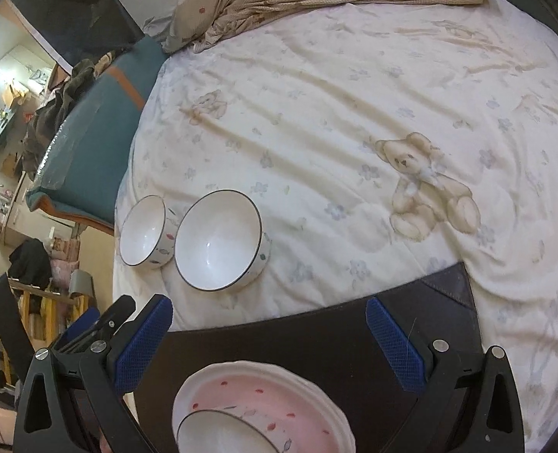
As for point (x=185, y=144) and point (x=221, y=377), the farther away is point (x=185, y=144).
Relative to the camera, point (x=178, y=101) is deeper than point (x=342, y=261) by 10.8 inches.
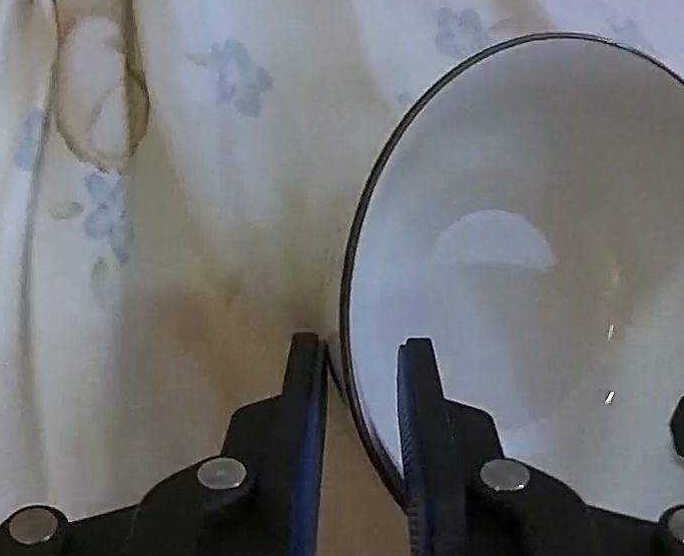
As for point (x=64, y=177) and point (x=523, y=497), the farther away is point (x=64, y=177).
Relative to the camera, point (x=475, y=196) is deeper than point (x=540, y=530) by 3.2 inches.
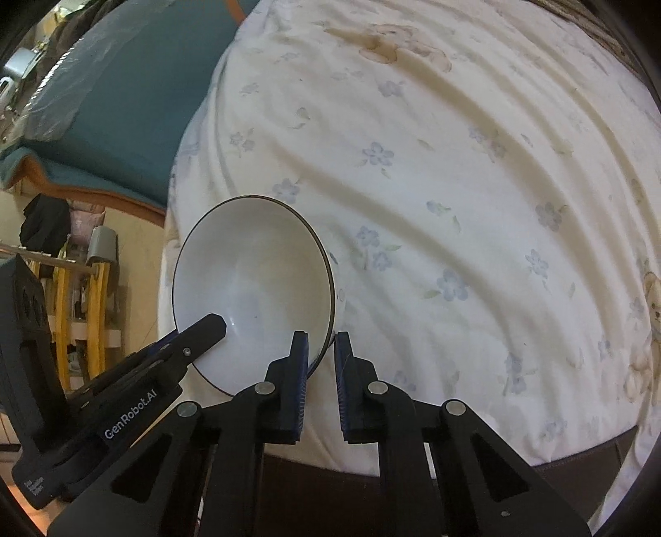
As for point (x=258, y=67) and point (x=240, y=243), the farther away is point (x=258, y=67).
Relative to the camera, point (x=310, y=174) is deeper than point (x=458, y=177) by 1.4 inches.
